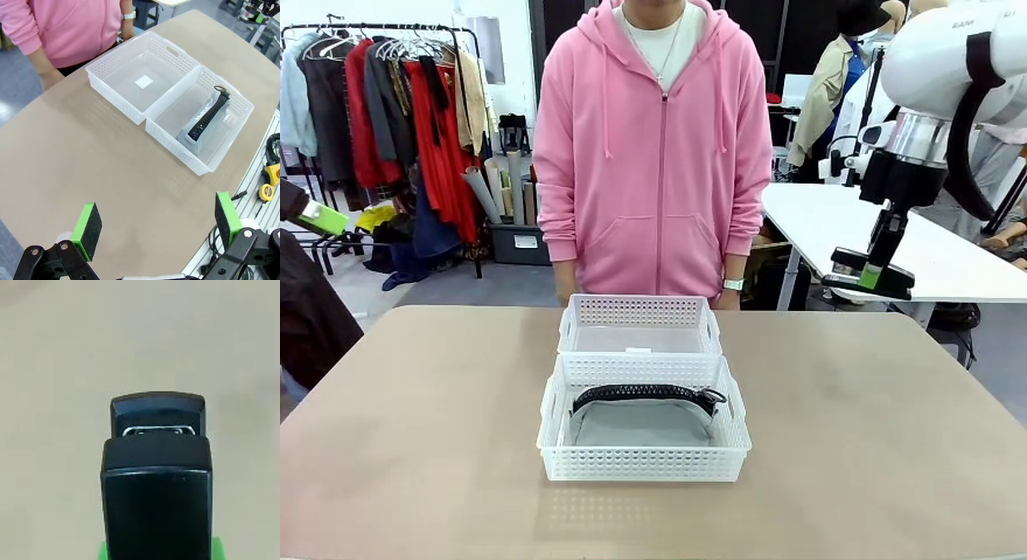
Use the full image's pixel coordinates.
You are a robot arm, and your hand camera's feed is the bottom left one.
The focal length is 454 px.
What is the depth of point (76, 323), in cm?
38.1
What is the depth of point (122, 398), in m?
0.14
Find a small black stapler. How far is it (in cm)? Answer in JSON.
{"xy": [155, 545], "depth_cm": 10.8}
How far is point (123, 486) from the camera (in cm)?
10.3
